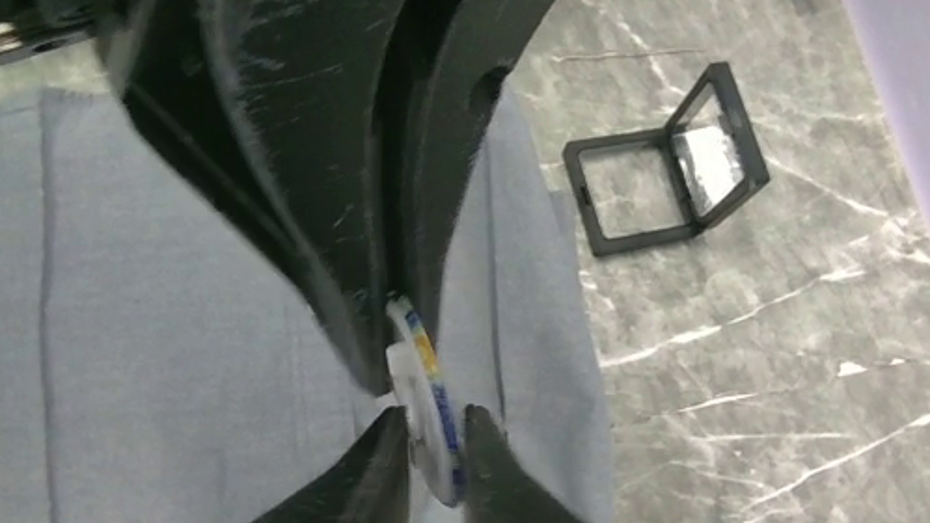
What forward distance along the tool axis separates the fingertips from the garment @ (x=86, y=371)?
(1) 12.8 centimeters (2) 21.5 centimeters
1
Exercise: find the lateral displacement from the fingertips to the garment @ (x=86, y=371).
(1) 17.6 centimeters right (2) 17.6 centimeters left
2
